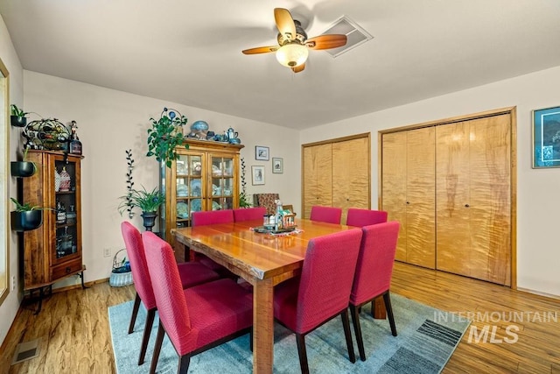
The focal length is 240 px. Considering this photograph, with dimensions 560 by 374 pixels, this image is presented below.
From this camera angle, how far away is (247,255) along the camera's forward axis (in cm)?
149

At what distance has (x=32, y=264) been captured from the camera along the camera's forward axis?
2.23 meters

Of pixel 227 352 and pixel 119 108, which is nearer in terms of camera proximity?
pixel 227 352

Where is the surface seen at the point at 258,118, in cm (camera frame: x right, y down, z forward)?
(-39, -125, 446)

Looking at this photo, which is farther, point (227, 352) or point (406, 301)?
point (406, 301)

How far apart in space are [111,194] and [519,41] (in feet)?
14.5

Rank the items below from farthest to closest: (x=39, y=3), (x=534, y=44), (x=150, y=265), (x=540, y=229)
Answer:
(x=540, y=229) > (x=534, y=44) > (x=39, y=3) > (x=150, y=265)

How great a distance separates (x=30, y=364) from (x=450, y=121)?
4.68 metres

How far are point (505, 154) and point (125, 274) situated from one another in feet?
15.3

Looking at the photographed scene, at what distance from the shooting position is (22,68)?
2477 millimetres

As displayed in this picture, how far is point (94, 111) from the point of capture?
2.93m

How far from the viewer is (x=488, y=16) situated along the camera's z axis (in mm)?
1730

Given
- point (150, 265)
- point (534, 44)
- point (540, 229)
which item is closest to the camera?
point (150, 265)

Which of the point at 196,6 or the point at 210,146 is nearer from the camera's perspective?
the point at 196,6

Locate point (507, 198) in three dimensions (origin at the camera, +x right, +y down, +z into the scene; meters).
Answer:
(2.64, 0.13, 2.83)

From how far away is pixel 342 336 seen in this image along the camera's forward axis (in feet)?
6.30

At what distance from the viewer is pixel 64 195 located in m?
2.60

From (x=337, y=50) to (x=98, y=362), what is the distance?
9.88ft

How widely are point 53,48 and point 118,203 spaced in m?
1.71

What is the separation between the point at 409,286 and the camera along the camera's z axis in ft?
9.34

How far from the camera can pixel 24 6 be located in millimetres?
1650

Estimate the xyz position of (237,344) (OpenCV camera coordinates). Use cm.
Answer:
(-32, 117, 182)

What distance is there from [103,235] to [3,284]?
1147 millimetres
